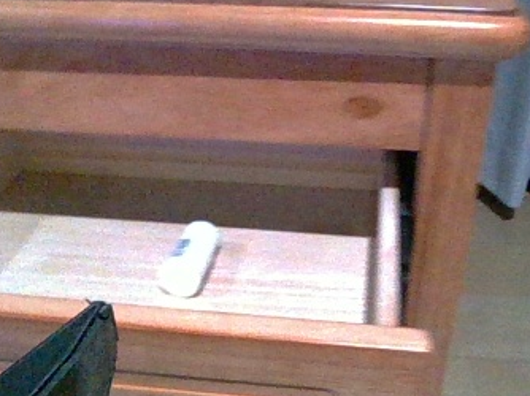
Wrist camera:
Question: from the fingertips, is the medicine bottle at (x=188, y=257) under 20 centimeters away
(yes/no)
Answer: No.

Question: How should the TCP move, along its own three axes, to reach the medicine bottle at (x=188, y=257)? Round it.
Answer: Left: 10 centimeters, down: 21 centimeters, forward: 30 centimeters.

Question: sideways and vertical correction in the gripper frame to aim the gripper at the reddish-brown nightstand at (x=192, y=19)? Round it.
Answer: Left: 8 centimeters, down: 3 centimeters.

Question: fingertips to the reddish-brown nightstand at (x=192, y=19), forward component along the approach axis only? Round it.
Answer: Around 28 centimeters.

